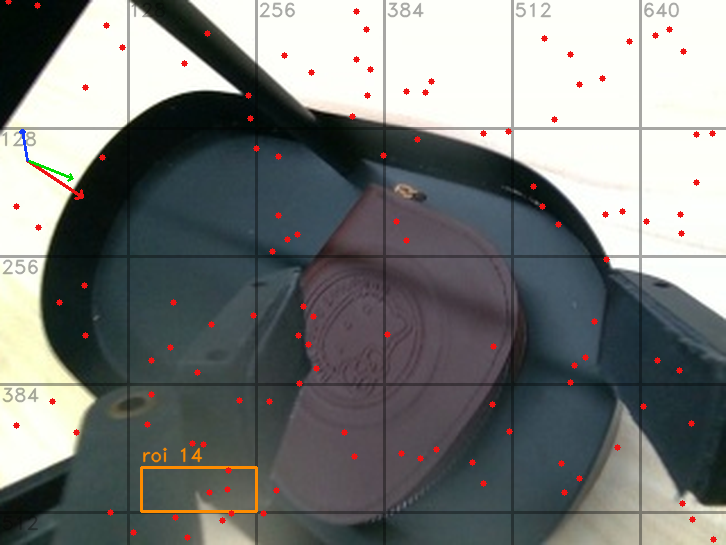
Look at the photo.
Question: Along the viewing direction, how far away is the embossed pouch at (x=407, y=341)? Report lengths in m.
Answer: 0.159

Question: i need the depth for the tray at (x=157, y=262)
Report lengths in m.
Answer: 0.280

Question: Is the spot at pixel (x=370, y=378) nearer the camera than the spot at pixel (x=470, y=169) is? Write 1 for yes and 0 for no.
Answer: 1

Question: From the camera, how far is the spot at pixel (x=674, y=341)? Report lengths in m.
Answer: 0.073

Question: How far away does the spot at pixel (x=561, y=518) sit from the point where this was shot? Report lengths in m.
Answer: 0.141

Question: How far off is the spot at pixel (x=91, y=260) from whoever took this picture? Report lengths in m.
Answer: 0.300

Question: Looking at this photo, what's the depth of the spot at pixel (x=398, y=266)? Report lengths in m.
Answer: 0.168

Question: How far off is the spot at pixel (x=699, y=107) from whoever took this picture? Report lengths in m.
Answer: 0.165

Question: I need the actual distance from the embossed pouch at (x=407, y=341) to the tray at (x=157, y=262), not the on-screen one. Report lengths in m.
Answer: 0.177

